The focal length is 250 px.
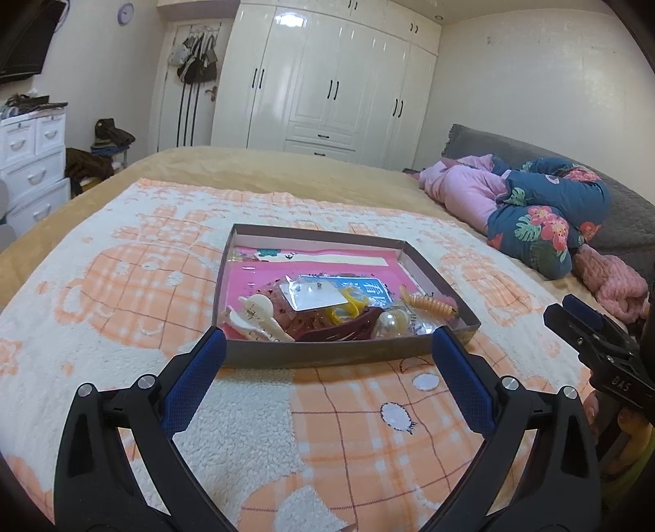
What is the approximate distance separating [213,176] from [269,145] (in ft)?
6.403

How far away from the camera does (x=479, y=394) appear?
0.061 meters

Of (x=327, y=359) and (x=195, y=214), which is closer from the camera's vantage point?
(x=327, y=359)

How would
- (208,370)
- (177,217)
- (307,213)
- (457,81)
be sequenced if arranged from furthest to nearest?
(457,81), (307,213), (177,217), (208,370)

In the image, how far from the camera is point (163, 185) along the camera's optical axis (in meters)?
0.564

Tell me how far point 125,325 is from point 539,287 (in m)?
0.824

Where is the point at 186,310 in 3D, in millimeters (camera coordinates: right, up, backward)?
(-151, -54, -237)

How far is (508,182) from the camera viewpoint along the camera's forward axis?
72.0 cm

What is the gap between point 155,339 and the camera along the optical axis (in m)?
0.192

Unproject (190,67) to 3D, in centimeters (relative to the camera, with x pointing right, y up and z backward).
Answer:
(-162.5, 229.9, -200.4)

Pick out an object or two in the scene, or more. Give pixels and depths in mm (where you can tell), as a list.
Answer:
- clear bead (390, 324)
- dark red clip (339, 327): 228 mm
- shallow brown cardboard tray (423, 264): 402 mm
- yellow ring (351, 300)
- orange-and-white blanket (122, 286): 232 mm
- earring card (312, 295): 252 mm

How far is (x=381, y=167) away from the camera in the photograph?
283.8 centimetres

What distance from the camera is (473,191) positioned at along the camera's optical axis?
2.829 ft

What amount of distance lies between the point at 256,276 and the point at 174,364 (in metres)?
0.257

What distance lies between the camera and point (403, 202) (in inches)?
36.42

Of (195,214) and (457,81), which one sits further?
(457,81)

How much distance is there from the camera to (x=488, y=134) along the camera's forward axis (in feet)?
5.290

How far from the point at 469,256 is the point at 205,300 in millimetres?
566
